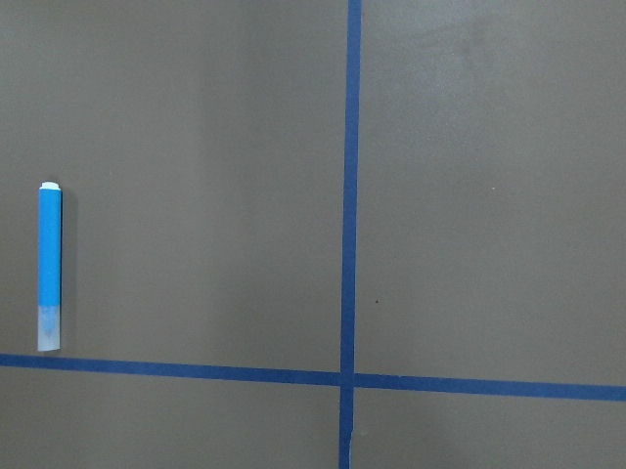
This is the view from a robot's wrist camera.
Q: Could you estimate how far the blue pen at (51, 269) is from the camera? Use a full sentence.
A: The blue pen at (51, 269) lies at roughly 35.8 centimeters from the camera.
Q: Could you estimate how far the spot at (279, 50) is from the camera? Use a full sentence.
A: The spot at (279, 50) lies at roughly 34.9 centimeters from the camera.
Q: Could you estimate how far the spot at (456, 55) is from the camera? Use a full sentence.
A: The spot at (456, 55) lies at roughly 32.9 centimeters from the camera.
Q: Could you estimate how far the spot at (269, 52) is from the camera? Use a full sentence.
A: The spot at (269, 52) lies at roughly 35.0 centimeters from the camera.
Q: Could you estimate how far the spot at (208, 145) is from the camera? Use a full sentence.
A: The spot at (208, 145) lies at roughly 35.4 centimeters from the camera.
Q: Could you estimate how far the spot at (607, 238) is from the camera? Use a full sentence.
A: The spot at (607, 238) lies at roughly 30.8 centimeters from the camera.
